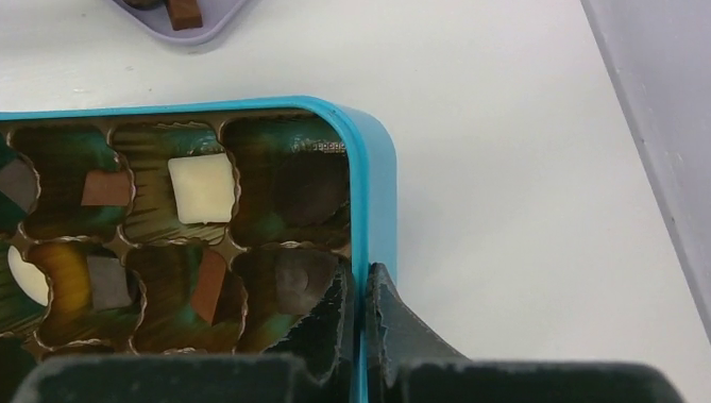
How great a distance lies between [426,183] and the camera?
0.38 metres

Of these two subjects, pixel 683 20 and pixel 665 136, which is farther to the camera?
pixel 665 136

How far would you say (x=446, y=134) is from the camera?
15.35 inches

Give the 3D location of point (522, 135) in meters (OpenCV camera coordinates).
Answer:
(0.152, -0.060, 0.415)

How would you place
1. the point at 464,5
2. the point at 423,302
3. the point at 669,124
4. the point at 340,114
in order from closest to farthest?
the point at 340,114 → the point at 423,302 → the point at 464,5 → the point at 669,124

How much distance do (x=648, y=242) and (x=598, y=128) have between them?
0.416 ft

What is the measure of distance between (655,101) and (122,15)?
0.48 metres

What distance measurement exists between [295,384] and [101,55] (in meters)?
0.34

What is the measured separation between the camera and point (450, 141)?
390 millimetres

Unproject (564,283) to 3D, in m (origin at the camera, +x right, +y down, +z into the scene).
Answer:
(0.191, 0.075, 0.411)

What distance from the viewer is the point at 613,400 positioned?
31mm

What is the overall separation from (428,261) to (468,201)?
6.3 cm

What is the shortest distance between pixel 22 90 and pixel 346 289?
289mm

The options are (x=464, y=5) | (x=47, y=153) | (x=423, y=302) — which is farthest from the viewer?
(x=464, y=5)

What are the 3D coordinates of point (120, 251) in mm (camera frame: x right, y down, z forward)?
(-97, 21, 192)

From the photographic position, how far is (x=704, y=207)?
1.464ft

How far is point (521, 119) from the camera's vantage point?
41.8cm

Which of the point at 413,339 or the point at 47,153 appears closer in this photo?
the point at 413,339

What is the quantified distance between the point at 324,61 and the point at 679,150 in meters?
0.36

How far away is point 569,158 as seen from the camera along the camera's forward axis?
1.411 ft

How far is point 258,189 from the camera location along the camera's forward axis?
0.19 m

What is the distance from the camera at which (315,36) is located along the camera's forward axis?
363 millimetres

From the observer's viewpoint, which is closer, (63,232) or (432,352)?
(432,352)
